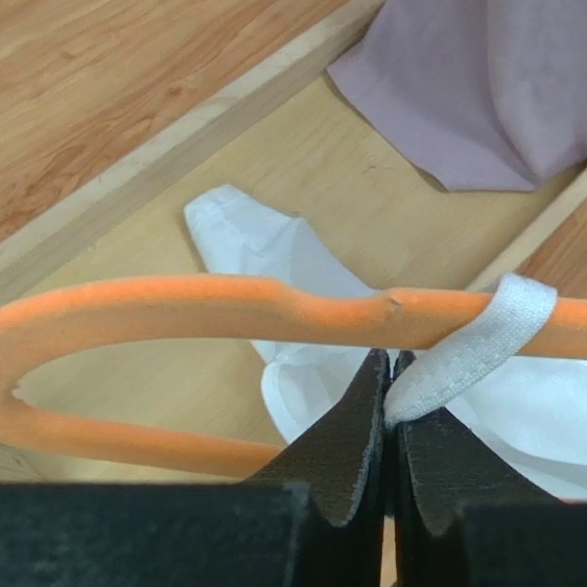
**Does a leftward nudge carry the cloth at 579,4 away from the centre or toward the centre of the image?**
Toward the centre

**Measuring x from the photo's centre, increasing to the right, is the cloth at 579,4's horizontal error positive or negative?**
Positive

